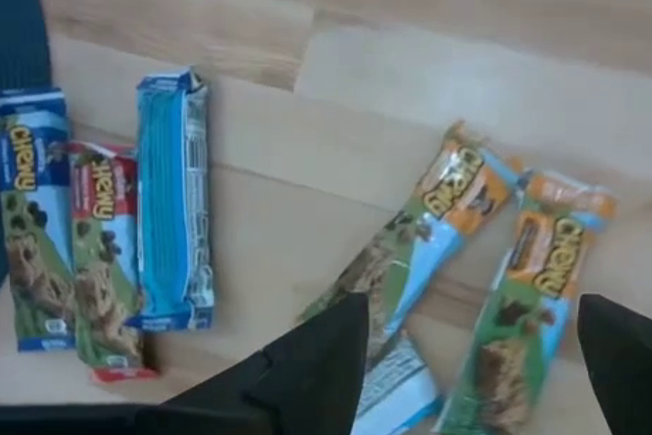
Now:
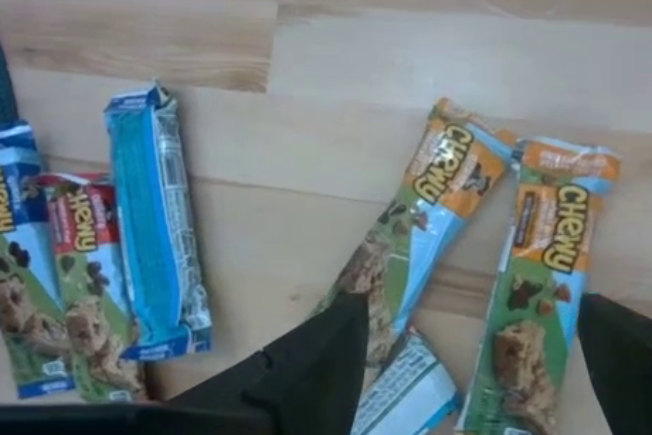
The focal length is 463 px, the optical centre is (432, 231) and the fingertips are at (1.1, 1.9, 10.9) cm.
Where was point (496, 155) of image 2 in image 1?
[503, 180]
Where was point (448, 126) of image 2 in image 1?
[462, 148]
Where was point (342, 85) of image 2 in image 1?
[365, 95]
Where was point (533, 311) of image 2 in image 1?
[519, 330]
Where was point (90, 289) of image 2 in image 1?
[101, 256]
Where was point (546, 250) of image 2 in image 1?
[538, 275]
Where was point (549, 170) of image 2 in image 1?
[550, 202]
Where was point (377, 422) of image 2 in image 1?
[362, 415]
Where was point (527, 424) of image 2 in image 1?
[501, 434]
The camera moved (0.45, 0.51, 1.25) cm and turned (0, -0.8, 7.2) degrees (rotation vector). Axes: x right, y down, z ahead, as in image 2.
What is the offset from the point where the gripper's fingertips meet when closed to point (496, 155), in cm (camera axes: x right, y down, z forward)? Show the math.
In image 1: (503, 180)
Lens distortion: small
With the camera's turn undone = (503, 180) rotated by (0, 0.8, -7.2) degrees = (503, 171)
Shift in y = 171 - 155 = 16 px
Pixels from centre = 171 - 231 = -60 px
Depth = (focal length * move down - pixels from centre * move ahead) / shift = (463 * 0.51 - (-60) * 1.25) / 16 = (236.13 - (-75)) / 16 = 311.13 / 16 = 19.4 cm
Right of the camera = (x - centre x) * depth / focal length = (496 - 432) * 19.4 / 463 = 2.7 cm
Down from the camera = (y - centre y) * depth / focal length = (155 - 231) * 19.4 / 463 = -3.2 cm
Offset = (right, down, depth) - fingertips = (2.7, -3.2, 19.4) - (1.1, 1.9, 10.9) = (1.6, -5.1, 8.5) cm
Between the fingers? no
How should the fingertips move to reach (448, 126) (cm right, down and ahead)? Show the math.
In image 1: (462, 148)
Lens distortion: small
With the camera's turn undone = (462, 148) rotated by (0, 0.8, -7.2) degrees = (458, 144)
Shift in y = 144 - 126 = 18 px
Pixels from centre = 144 - 231 = -87 px
Depth = (focal length * move down - pixels from centre * move ahead) / shift = (463 * 0.51 - (-87) * 1.25) / 18 = (236.13 - (-108.75)) / 18 = 344.88 / 18 = 19.2 cm
Right of the camera = (x - centre x) * depth / focal length = (448 - 432) * 19.2 / 463 = 0.7 cm
Down from the camera = (y - centre y) * depth / focal length = (126 - 231) * 19.2 / 463 = -4.4 cm
Offset = (right, down, depth) - fingertips = (0.7, -4.4, 19.2) - (1.1, 1.9, 10.9) = (-0.4, -6.3, 8.3) cm
Between the fingers? no
